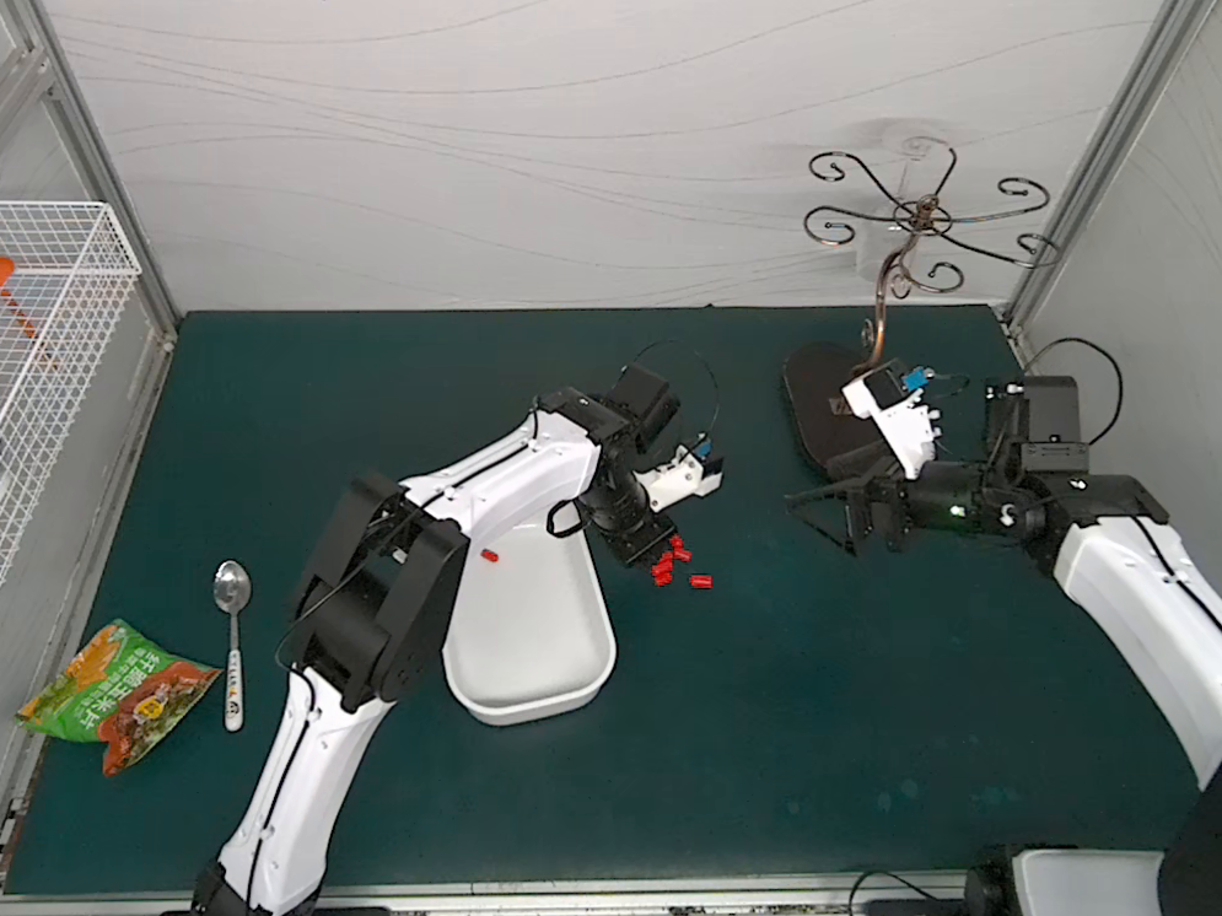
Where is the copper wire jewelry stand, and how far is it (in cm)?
(924, 226), 88.1 cm
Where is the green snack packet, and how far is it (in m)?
(123, 693), 0.858 m
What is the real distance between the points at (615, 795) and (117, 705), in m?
0.476
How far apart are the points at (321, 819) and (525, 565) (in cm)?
39.0
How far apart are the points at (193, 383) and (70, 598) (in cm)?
30.7
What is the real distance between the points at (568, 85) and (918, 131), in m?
0.378
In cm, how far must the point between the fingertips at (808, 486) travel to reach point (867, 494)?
10.0
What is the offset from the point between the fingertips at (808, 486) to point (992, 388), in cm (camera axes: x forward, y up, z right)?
-12.4, 8.8, 10.8
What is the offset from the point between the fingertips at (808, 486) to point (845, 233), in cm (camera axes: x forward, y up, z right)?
2.6, 23.6, 4.2
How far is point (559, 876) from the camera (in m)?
0.804
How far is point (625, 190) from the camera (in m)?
1.143
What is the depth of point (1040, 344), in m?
1.264
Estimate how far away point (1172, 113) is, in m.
0.977
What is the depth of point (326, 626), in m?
0.585
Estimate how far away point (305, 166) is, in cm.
107.3
